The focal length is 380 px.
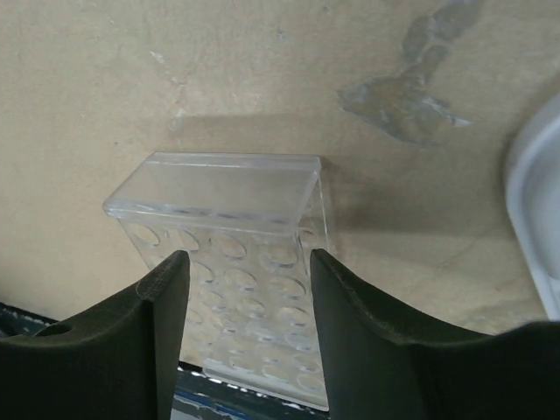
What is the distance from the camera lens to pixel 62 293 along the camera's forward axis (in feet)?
1.029

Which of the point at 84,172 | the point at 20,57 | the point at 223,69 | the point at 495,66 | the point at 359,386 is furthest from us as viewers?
the point at 84,172

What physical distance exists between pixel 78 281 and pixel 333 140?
246 mm

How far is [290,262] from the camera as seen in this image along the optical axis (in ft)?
0.496

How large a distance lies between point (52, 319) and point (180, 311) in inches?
13.32

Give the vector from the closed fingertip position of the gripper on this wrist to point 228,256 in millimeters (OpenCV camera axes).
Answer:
(-9, 1, 5)

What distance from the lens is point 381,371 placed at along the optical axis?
65 millimetres

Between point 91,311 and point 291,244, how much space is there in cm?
7.5

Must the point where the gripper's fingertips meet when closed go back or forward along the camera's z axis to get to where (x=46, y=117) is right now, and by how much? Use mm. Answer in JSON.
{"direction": "forward", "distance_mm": 20}

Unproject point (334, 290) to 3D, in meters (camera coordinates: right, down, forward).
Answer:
(0.014, 0.022, 0.102)

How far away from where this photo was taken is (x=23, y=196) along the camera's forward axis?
225 millimetres

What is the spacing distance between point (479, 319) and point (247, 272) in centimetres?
10.1

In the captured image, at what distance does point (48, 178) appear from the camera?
0.661 ft

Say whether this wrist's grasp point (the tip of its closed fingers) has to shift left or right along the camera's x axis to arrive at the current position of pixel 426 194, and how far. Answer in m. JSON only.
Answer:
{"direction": "right", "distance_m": 0.062}

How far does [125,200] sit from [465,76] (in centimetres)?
12.0

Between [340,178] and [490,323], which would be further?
[490,323]

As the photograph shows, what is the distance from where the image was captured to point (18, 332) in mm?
418

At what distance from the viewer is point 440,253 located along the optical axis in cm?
14.9

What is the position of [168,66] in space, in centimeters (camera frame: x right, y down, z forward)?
(-3.9, -5.0, 13.1)

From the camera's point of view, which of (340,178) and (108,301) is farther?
(340,178)

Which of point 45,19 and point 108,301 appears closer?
point 108,301

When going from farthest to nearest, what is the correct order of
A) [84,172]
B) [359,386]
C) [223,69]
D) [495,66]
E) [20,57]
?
1. [84,172]
2. [20,57]
3. [223,69]
4. [495,66]
5. [359,386]

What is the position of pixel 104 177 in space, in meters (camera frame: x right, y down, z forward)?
(-0.088, -0.016, 0.185)

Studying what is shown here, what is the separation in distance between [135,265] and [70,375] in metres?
0.198

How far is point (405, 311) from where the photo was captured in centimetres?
8.6

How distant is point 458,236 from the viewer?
14.1 cm

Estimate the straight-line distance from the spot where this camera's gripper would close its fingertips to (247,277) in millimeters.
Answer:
19
